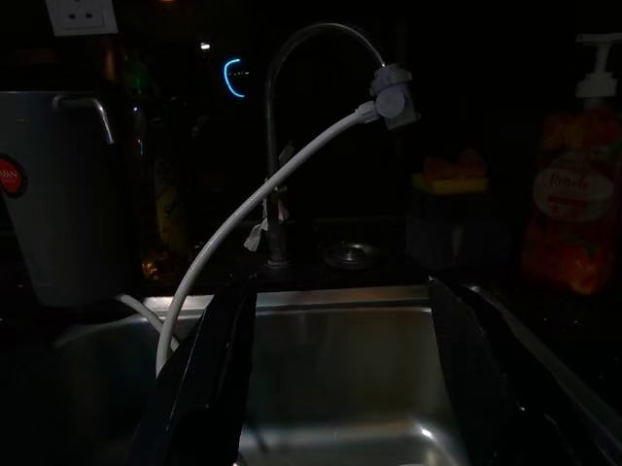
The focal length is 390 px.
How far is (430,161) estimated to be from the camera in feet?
1.684

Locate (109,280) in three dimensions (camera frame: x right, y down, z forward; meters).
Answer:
(-0.236, 0.066, 0.466)

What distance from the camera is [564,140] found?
41.4 cm

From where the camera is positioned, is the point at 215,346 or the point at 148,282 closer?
the point at 215,346

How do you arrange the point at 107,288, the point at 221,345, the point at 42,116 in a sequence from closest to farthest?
the point at 221,345
the point at 42,116
the point at 107,288

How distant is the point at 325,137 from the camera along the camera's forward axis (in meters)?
0.390

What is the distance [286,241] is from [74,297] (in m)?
0.257

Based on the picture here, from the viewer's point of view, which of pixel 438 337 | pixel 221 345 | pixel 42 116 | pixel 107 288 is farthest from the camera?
pixel 107 288

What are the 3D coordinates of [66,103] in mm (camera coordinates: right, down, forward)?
(-237, -120, 385)

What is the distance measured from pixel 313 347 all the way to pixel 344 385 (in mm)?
68

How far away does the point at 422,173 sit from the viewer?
52.2 centimetres

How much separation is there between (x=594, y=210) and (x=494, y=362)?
426mm

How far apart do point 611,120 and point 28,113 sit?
0.575 metres

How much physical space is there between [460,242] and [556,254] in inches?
4.28

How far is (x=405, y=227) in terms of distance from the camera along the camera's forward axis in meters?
0.577

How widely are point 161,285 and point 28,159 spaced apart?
0.670 ft

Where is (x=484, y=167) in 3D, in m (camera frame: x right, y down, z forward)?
(0.222, -0.073, 0.490)

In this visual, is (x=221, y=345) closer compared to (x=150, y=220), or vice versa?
(x=221, y=345)

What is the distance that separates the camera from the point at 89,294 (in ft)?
1.495

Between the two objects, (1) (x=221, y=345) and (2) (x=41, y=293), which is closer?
(1) (x=221, y=345)

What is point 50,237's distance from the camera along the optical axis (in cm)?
42.4

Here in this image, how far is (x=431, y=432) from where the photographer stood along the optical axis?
47.9 cm

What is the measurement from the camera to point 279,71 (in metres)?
0.452
